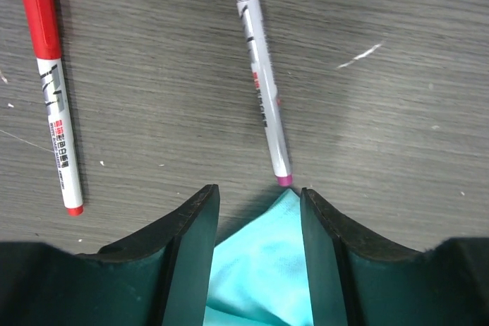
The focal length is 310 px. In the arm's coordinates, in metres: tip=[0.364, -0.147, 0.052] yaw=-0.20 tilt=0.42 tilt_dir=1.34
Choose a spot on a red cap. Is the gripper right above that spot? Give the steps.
Red cap: pixel (39, 15)
Spot straight below the gripper: (257, 161)
Offset right in the picture ≈ -0.098 m
Offset up in the picture ≈ 0.079 m
Picture right, in the arm's axes = (cos(yaw), sin(yaw)) = (cos(-0.20), sin(-0.20)) = (0.980, -0.199)
Picture up, in the arm's axes = (-sin(yaw), cos(yaw)) = (0.199, 0.980)
Move = offset right · picture right + offset up · picture up = -0.098 · (0.980, -0.199) + 0.079 · (0.199, 0.980) = (-0.080, 0.097) m
New position = tip + move = (0.364, -0.147) + (-0.080, 0.097) = (0.284, -0.050) m
Distance to move = √((-0.080)² + 0.097²) = 0.126 m
Lined up (within 0.02 m)? 0.126 ≥ 0.02, so no
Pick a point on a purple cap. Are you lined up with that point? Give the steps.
Purple cap: pixel (284, 180)
Spot straight below the gripper: (257, 161)
Offset right in the picture ≈ 0.016 m
Offset up in the picture ≈ -0.008 m
Picture right, in the arm's axes = (cos(yaw), sin(yaw)) = (cos(-0.20), sin(-0.20)) = (0.980, -0.199)
Picture up, in the arm's axes = (-sin(yaw), cos(yaw)) = (0.199, 0.980)
Move = offset right · picture right + offset up · picture up = 0.016 · (0.980, -0.199) + (-0.008) · (0.199, 0.980) = (0.014, -0.011) m
New position = tip + move = (0.364, -0.147) + (0.014, -0.011) = (0.378, -0.158) m
Distance to move = √(0.014² + (-0.011)²) = 0.018 m
Lined up (within 0.02 m)? 0.018 < 0.02, so yes
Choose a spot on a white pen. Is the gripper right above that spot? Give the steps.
White pen: pixel (248, 4)
Spot straight below the gripper: (257, 161)
Offset right in the picture ≈ -0.004 m
Offset up in the picture ≈ 0.084 m
Picture right, in the arm's axes = (cos(yaw), sin(yaw)) = (cos(-0.20), sin(-0.20)) = (0.980, -0.199)
Picture up, in the arm's axes = (-sin(yaw), cos(yaw)) = (0.199, 0.980)
Move = offset right · picture right + offset up · picture up = -0.004 · (0.980, -0.199) + 0.084 · (0.199, 0.980) = (0.013, 0.083) m
New position = tip + move = (0.364, -0.147) + (0.013, 0.083) = (0.377, -0.064) m
Distance to move = √(0.013² + 0.083²) = 0.084 m
Lined up (within 0.02 m)? 0.084 ≥ 0.02, so no
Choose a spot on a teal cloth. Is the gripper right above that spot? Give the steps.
Teal cloth: pixel (259, 296)
Spot straight below the gripper: (257, 161)
Offset right in the picture ≈ 0.002 m
Offset up in the picture ≈ -0.110 m
Picture right, in the arm's axes = (cos(yaw), sin(yaw)) = (cos(-0.20), sin(-0.20)) = (0.980, -0.199)
Picture up, in the arm's axes = (-sin(yaw), cos(yaw)) = (0.199, 0.980)
Move = offset right · picture right + offset up · picture up = 0.002 · (0.980, -0.199) + (-0.110) · (0.199, 0.980) = (-0.020, -0.108) m
New position = tip + move = (0.364, -0.147) + (-0.020, -0.108) = (0.344, -0.255) m
Distance to move = √((-0.020)² + (-0.108)²) = 0.110 m
Lined up (within 0.02 m)? 0.110 ≥ 0.02, so no
